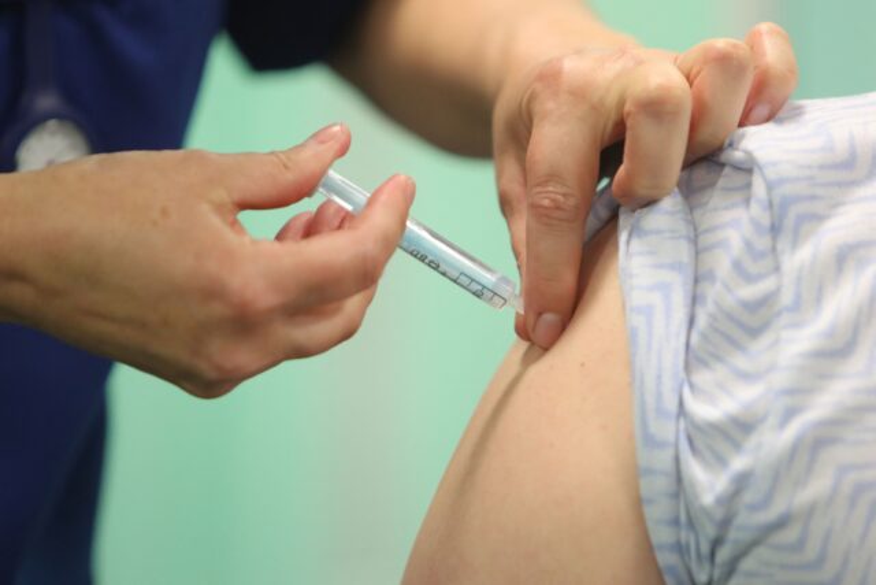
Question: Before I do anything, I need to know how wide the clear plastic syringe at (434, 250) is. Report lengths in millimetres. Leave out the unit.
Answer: 9

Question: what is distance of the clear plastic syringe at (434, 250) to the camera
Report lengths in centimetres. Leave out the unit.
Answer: 52.9

